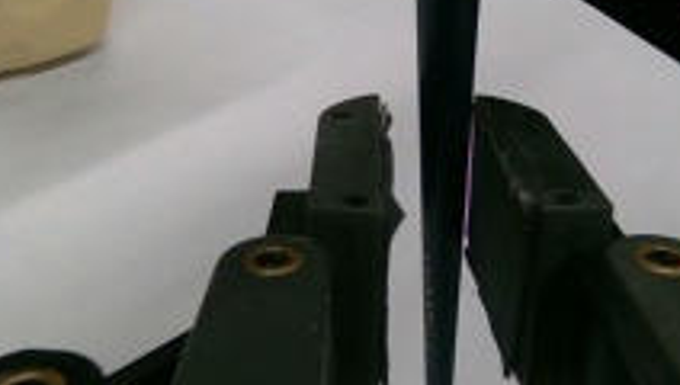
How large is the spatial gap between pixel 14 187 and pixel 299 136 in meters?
0.107

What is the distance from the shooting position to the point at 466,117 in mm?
83

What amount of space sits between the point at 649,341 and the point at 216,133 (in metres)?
0.228

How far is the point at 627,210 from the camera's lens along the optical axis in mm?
317

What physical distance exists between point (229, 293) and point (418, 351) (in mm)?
171

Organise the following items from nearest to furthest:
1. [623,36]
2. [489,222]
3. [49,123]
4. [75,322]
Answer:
[489,222], [75,322], [49,123], [623,36]

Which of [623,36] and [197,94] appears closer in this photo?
[197,94]

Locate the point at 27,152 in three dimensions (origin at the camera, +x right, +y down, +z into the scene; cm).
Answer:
(-10.5, -1.4, 24.1)

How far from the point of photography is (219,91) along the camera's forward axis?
0.951 ft

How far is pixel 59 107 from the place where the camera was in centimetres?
25.8

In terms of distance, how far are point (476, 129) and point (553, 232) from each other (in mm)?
23

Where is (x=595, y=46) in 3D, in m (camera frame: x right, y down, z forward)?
(0.156, -0.089, 0.414)

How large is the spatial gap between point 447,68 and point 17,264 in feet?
0.554

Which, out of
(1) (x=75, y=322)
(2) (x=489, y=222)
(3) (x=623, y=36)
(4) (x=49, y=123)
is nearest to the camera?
(2) (x=489, y=222)

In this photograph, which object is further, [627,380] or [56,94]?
[56,94]

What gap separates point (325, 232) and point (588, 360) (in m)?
0.034

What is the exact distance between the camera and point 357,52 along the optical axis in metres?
0.337

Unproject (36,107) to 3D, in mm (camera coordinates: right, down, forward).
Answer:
(-108, -31, 255)

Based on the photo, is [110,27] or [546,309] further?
[110,27]

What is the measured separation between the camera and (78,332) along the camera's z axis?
0.671ft

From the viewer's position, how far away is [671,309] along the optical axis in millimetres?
64

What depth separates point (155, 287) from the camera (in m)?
0.221

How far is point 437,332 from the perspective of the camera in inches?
4.72
